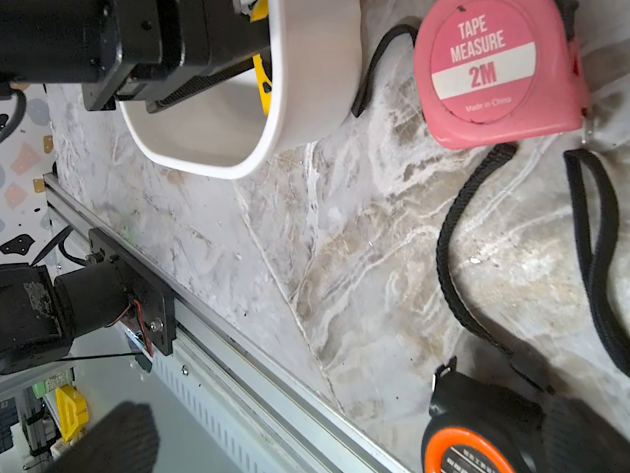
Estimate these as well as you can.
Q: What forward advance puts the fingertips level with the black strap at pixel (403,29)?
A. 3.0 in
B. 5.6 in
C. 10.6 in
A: B.
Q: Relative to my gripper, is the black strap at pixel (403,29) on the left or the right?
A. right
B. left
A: A.
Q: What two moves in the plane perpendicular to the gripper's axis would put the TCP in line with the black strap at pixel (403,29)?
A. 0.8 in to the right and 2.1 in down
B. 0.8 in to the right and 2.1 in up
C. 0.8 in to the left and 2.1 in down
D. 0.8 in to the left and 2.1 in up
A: B.
